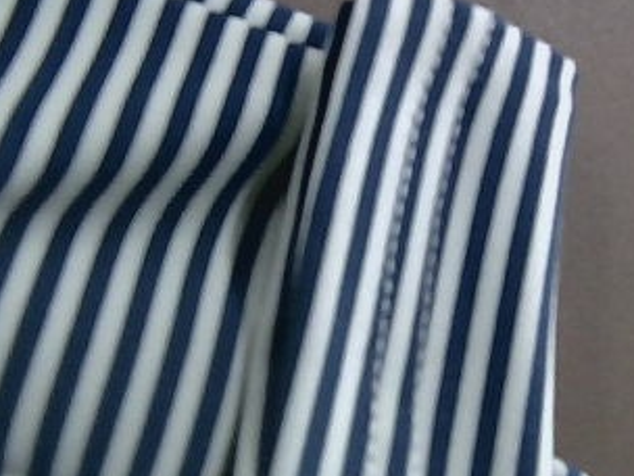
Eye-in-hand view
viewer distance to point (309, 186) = 14.4 centimetres.
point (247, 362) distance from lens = 14.7 centimetres.
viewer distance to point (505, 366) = 14.8 centimetres.
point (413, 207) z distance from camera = 14.7 centimetres.
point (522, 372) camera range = 14.8 centimetres.
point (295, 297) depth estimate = 14.3 centimetres.
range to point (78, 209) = 14.3 centimetres.
